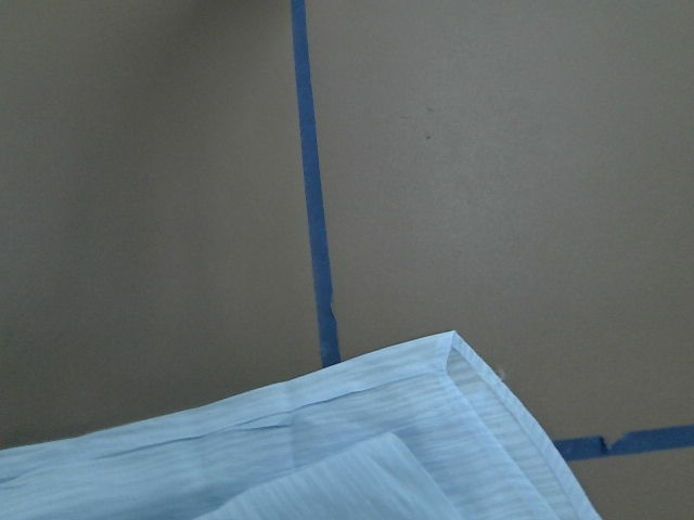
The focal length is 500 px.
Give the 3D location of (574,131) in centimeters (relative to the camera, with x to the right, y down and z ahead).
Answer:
(13.9, -7.8, 30.7)

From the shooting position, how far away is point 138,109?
32.7 centimetres

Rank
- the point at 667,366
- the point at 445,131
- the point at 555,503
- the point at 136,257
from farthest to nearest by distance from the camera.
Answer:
the point at 445,131 → the point at 136,257 → the point at 667,366 → the point at 555,503

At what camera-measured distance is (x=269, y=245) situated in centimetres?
28.7

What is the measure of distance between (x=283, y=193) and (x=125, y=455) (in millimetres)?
161

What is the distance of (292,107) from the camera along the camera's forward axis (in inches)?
12.76

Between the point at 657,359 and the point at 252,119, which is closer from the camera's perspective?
the point at 657,359

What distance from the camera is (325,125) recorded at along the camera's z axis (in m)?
0.318

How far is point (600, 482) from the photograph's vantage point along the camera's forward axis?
23.1 centimetres

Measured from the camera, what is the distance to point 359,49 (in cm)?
34.0

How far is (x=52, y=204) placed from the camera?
0.987ft

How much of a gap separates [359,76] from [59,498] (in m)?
0.289

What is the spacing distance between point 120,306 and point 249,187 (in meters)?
0.099

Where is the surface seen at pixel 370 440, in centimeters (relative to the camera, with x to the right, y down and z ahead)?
(1.0, 8.7, 24.0)

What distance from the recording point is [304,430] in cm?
24.0

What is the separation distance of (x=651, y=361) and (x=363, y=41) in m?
0.262

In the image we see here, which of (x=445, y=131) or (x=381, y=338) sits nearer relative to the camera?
(x=381, y=338)

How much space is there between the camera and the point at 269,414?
9.62 inches

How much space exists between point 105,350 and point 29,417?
0.048 meters

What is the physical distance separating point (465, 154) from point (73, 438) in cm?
26.5

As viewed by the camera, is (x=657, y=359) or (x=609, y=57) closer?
(x=657, y=359)

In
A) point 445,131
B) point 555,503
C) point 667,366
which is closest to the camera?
point 555,503

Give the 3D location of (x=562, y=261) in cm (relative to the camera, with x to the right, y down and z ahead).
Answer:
(11.8, 0.2, 27.6)
